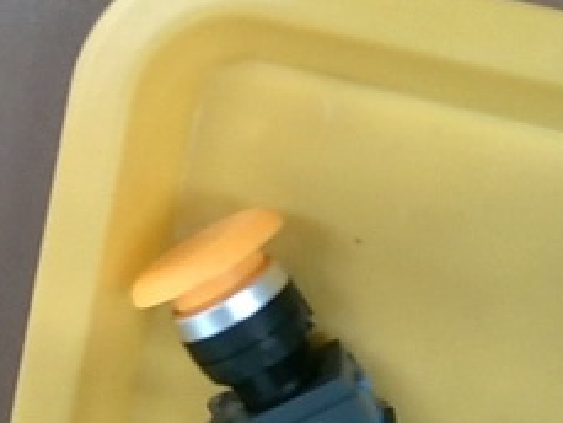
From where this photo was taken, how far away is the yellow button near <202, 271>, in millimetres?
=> 200 mm
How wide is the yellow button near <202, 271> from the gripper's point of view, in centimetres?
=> 1.4 cm
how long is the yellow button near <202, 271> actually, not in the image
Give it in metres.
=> 0.036 m
